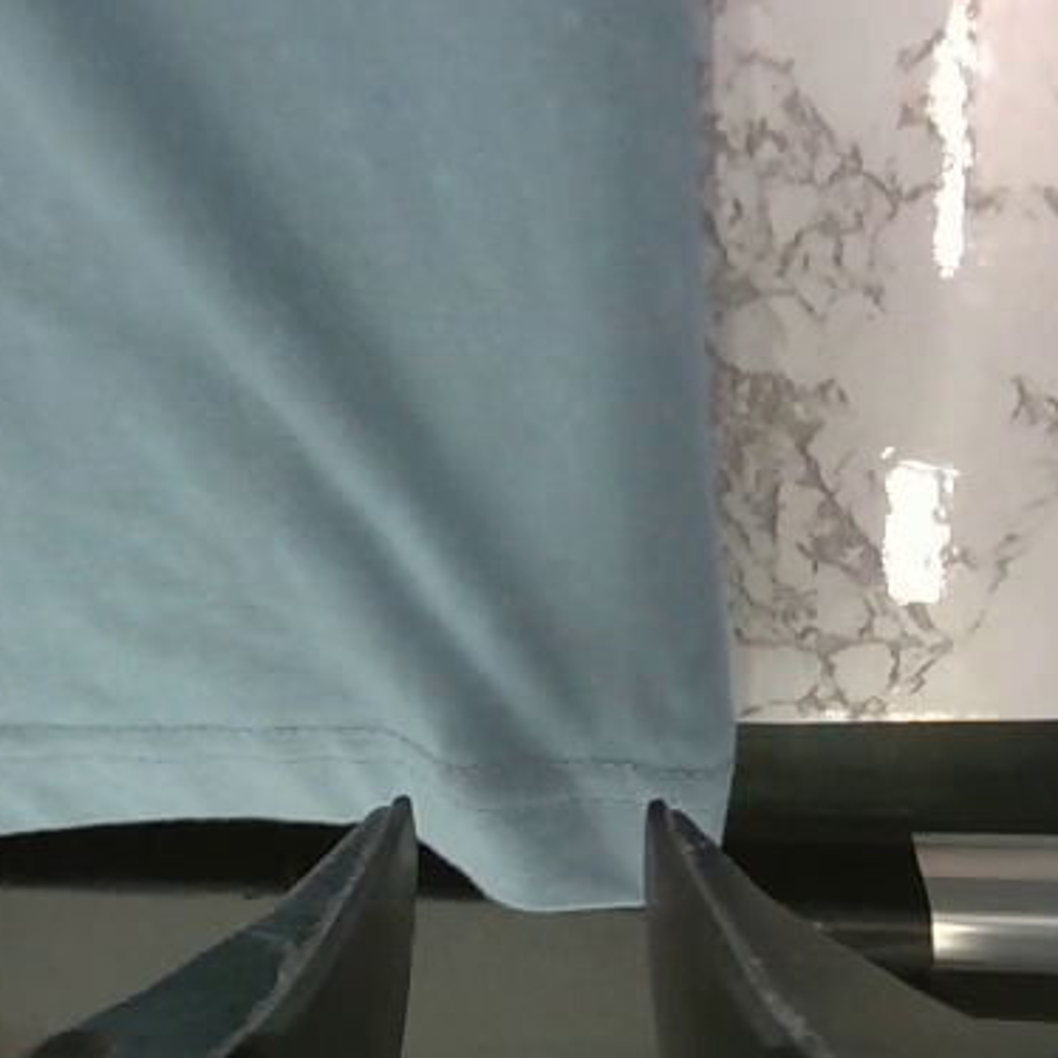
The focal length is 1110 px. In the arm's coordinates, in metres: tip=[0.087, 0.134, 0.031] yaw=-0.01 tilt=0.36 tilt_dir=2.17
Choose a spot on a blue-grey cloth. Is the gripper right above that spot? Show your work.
Blue-grey cloth: pixel (171, 391)
Going straight down, the gripper lands at: (559, 732)
Error right in the picture ≈ -0.054 m
Error up in the picture ≈ 0.050 m
Picture right, in the arm's axes = (cos(yaw), sin(yaw)) = (cos(-0.01), sin(-0.01)) = (1.000, -0.010)
Picture up, in the arm's axes = (-sin(yaw), cos(yaw)) = (0.010, 1.000)
Move = error right × picture right + error up × picture up = -0.054 × (1.000, -0.010) + 0.050 × (0.010, 1.000) = (-0.053, 0.051) m
New position = tip + move = (0.087, 0.134) + (-0.053, 0.051) = (0.034, 0.185) m
Distance to move = √((-0.053)² + 0.051²) = 0.074 m
Lined up (within 0.02 m)? 0.074 ≥ 0.02, so no
